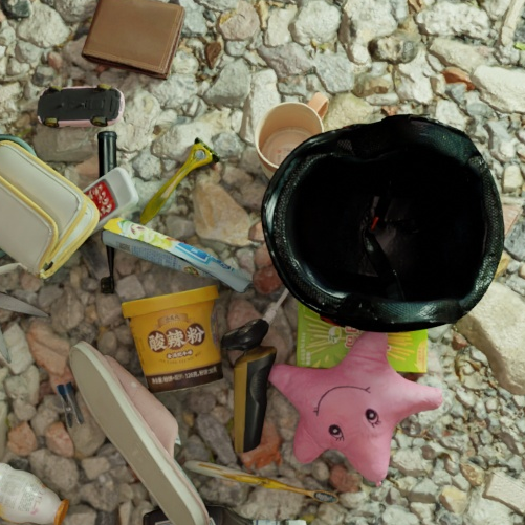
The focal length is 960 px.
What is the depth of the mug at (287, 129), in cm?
118.4
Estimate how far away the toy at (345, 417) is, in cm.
112.9
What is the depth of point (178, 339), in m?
1.10
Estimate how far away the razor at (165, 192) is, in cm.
123.8
